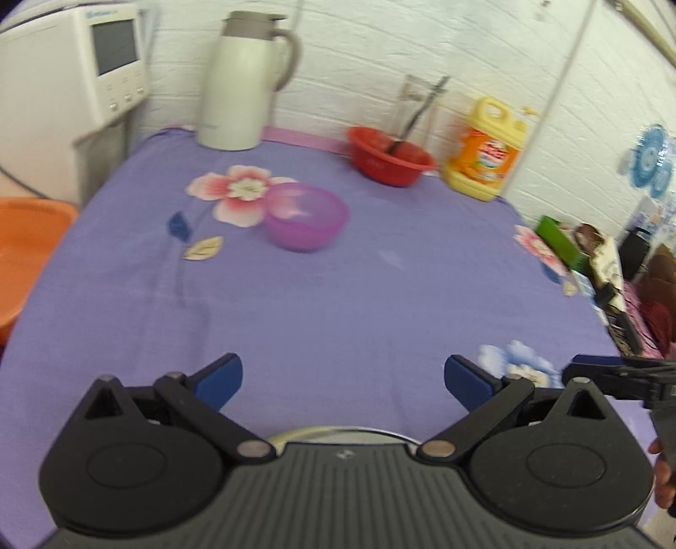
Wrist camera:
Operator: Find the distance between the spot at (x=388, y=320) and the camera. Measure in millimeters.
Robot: 312 millimetres
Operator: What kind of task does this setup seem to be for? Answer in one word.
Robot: Manipulation
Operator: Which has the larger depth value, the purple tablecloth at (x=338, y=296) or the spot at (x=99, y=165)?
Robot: The spot at (x=99, y=165)
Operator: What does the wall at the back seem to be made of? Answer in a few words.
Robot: White-painted bricks or blocks
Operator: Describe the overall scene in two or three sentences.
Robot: A gripper with two dark jaws faces a bed or table covered in a purple cloth with a flower pattern, set against a white brick wall. On the cloth are a light-coloured jug, a translucent purple bowl, a red basin and a yellow bottle with an orange label. A white machine with a dark screen stands at the left, and part of another gripper and a hand show at the right.
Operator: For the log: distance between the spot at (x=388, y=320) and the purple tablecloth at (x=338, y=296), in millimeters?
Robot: 55 millimetres
